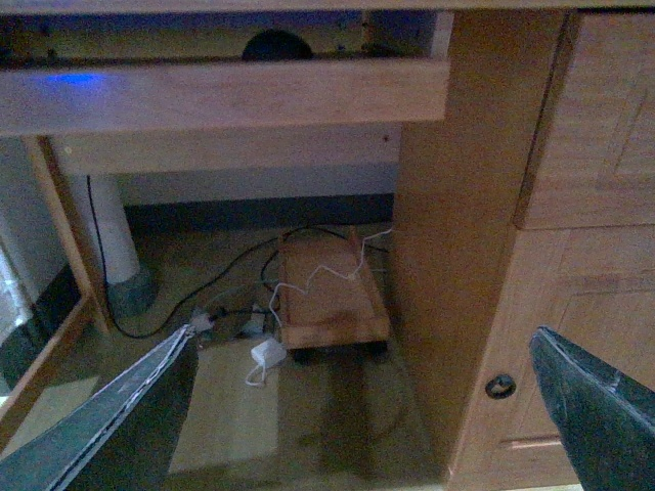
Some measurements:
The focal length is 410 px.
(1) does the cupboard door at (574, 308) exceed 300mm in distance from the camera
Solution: yes
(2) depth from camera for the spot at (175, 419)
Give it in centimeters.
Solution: 9
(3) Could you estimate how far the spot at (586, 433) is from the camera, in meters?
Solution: 0.08
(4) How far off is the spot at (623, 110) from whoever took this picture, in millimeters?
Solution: 370
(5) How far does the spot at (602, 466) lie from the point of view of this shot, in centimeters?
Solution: 8
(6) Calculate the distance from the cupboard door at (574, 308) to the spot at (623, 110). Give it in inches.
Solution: 9
